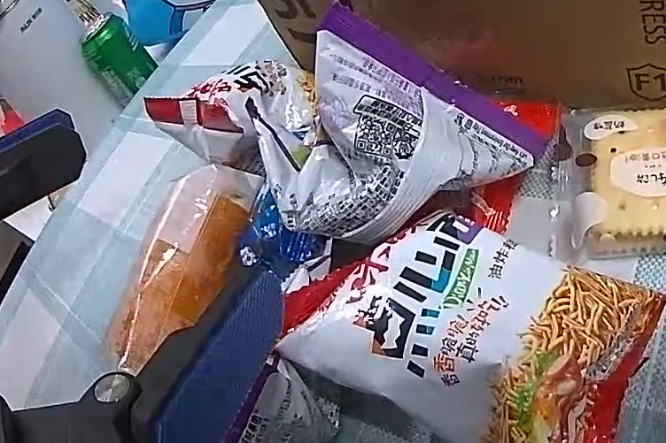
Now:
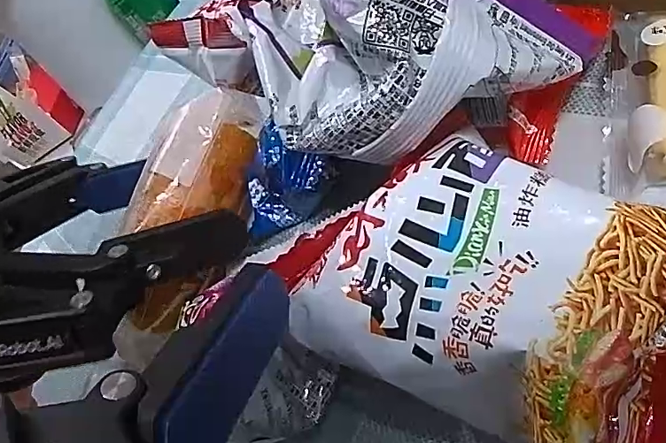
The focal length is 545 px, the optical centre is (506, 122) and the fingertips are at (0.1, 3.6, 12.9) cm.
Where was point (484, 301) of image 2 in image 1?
[468, 328]
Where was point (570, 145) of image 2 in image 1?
[525, 222]
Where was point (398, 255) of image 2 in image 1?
[398, 293]
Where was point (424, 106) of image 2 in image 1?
[403, 200]
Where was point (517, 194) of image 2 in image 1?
[492, 254]
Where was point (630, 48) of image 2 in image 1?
[574, 140]
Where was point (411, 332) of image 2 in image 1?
[407, 352]
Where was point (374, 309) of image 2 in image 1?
[376, 334]
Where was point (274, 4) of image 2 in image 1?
[263, 91]
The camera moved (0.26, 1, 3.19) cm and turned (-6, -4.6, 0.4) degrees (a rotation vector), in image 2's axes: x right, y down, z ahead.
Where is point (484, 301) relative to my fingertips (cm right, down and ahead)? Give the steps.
Same point in image 1: (468, 328)
Lens distortion: too large to triangulate
Estimated depth ≈ 10.7 cm
Right of the camera = (x - centre x) · depth / focal length = (484 - 506) · 10.7 / 545 = -0.4 cm
Down from the camera = (y - centre y) · depth / focal length = (301 - 122) · 10.7 / 545 = 3.5 cm
Offset = (right, down, depth) - fingertips = (-0.4, 3.5, 10.7) - (0.1, 3.6, 12.9) = (-0.5, -0.1, -2.2) cm
Between the fingers? yes
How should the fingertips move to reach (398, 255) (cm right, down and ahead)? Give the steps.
Same point in image 1: (398, 293)
Lens distortion: too large to triangulate
Estimated depth ≈ 11.6 cm
Right of the camera = (x - centre x) · depth / focal length = (398 - 506) · 11.6 / 545 = -2.3 cm
Down from the camera = (y - centre y) · depth / focal length = (255 - 122) · 11.6 / 545 = 2.8 cm
Offset = (right, down, depth) - fingertips = (-2.3, 2.8, 11.6) - (0.1, 3.6, 12.9) = (-2.4, -0.8, -1.3) cm
Between the fingers? maybe
